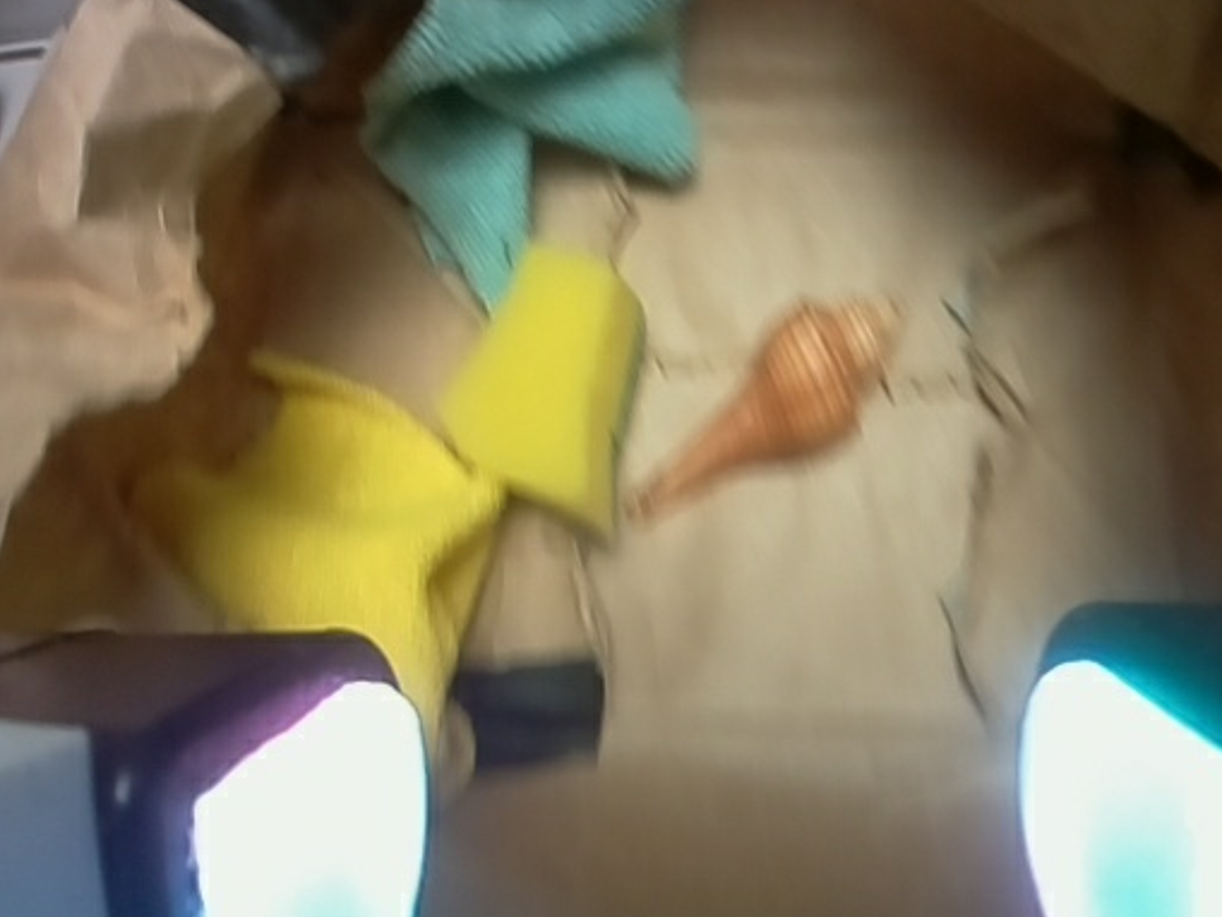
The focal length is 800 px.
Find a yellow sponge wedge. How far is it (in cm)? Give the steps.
Pixel: (538, 404)
Endpoints: (514, 491), (616, 274)
Size in the image = sqrt((616 - 514)^2 + (491 - 274)^2) = 240 px
Physical size: about 5.8 cm
Depth = focal length * physical size / size in the image = 800 * 5.8 / 240 = 19.3 cm
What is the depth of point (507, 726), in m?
0.20
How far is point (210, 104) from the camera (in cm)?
12.9
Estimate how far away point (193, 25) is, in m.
0.12
